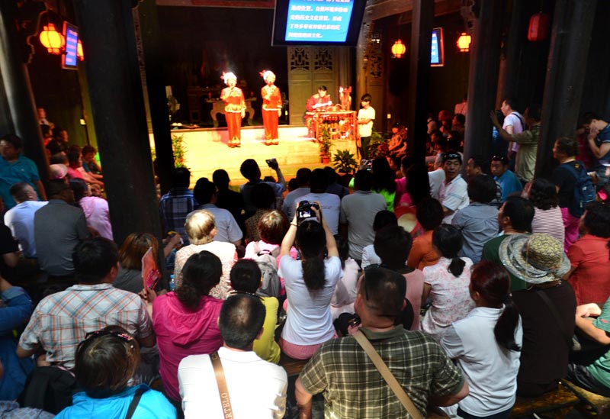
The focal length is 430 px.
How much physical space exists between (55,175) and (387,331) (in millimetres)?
5416

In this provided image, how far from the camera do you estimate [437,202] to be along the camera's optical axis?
3172mm

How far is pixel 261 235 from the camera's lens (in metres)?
3.38

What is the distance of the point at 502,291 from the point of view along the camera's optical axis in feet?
6.82

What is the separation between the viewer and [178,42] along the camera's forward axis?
1407cm

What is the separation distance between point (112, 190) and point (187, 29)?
12111 mm

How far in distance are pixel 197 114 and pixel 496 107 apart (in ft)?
29.4

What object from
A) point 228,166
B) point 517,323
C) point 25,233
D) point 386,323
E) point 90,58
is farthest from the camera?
point 228,166

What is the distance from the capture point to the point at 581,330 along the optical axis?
2553 millimetres

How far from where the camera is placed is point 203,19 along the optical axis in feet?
45.6

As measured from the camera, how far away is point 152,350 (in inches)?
104

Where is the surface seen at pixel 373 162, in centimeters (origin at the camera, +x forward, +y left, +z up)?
(457, -72, 50)

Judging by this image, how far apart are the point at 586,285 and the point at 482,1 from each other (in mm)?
4905

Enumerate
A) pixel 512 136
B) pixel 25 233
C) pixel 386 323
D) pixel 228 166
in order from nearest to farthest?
pixel 386 323
pixel 25 233
pixel 512 136
pixel 228 166

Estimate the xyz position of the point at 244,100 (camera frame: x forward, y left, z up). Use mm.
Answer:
(12523, 1758, 3163)

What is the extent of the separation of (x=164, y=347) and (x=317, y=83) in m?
12.2

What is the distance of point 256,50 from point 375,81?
4479 millimetres

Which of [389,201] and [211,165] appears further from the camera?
[211,165]

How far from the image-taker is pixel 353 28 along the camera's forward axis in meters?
6.34

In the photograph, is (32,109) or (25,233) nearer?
(25,233)

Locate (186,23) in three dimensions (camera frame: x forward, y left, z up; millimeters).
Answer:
(13836, 3799, 5962)

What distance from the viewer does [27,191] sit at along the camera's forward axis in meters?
4.25

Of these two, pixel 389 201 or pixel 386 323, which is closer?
pixel 386 323
